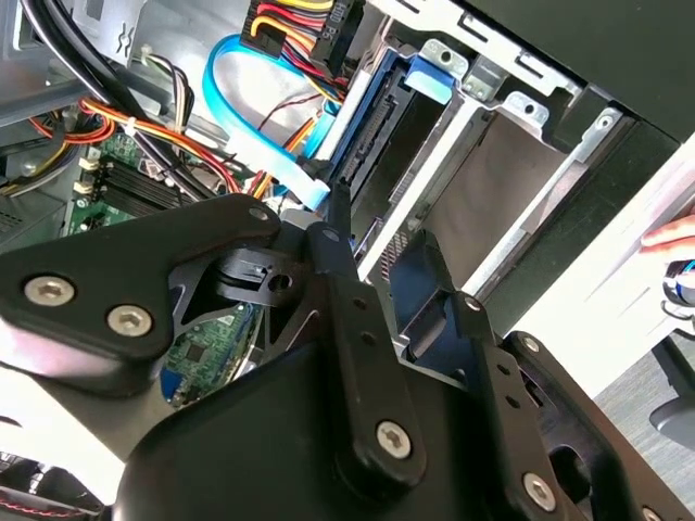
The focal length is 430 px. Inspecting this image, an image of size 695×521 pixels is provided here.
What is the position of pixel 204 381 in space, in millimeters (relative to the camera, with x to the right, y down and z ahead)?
(-141, 122, 424)

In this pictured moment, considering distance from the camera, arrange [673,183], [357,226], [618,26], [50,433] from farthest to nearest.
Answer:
[673,183] > [357,226] > [618,26] > [50,433]

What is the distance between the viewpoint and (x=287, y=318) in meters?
0.111

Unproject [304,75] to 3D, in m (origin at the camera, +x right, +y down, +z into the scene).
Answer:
(-0.019, -0.081, 0.190)

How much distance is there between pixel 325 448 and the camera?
0.066 metres

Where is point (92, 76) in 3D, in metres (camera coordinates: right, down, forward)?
(-0.123, -0.088, 0.205)

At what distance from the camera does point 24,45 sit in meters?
0.204

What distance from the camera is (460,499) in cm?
6.7

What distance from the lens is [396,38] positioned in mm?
151

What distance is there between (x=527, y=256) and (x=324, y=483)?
0.131m

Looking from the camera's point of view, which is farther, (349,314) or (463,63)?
(463,63)

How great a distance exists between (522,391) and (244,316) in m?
0.319

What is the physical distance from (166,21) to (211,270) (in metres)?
0.255

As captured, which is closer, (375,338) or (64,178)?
(375,338)

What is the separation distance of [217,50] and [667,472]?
235.1 centimetres

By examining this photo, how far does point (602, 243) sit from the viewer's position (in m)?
0.354

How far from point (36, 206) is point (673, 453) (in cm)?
224.4

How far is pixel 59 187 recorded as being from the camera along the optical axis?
0.336 metres

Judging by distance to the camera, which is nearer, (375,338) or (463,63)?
(375,338)

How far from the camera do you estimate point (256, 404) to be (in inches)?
2.65

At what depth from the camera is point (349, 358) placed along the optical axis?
0.075m

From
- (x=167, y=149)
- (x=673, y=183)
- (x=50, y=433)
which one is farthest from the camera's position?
(x=673, y=183)

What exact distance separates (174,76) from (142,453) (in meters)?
0.245
